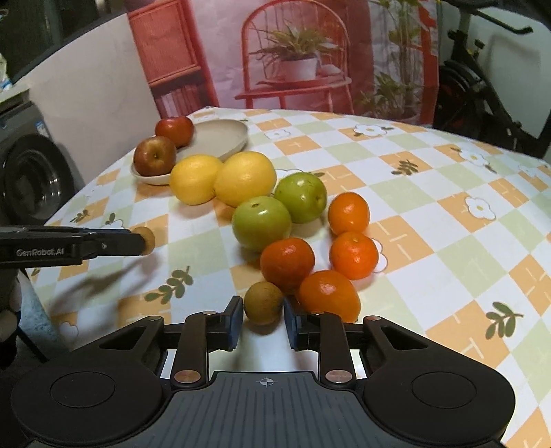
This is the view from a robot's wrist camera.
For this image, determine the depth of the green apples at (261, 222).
About 19.2 centimeters.

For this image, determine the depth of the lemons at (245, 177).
About 23.4 centimeters.

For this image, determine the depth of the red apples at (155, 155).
About 32.1 centimeters.

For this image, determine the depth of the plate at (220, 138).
About 40.9 centimeters.

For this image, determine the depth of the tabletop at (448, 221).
About 20.6 centimeters.

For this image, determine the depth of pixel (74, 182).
About 110.5 centimeters.

